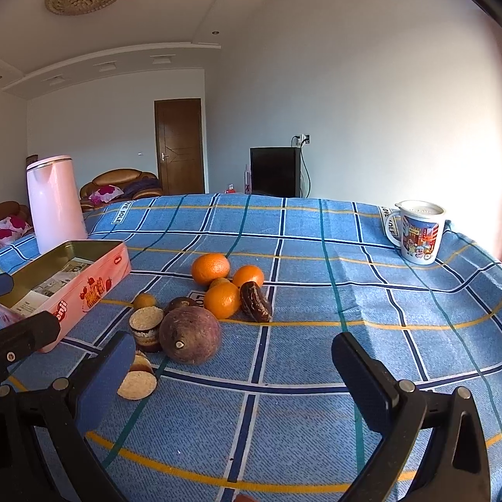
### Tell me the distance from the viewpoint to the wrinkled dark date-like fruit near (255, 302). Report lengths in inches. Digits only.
8.7

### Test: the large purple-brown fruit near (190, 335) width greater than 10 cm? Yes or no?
No

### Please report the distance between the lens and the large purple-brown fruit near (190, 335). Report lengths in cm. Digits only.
16.6

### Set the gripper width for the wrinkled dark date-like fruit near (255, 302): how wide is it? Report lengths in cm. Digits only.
2.5

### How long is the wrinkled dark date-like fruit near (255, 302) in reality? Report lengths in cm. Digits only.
4.3

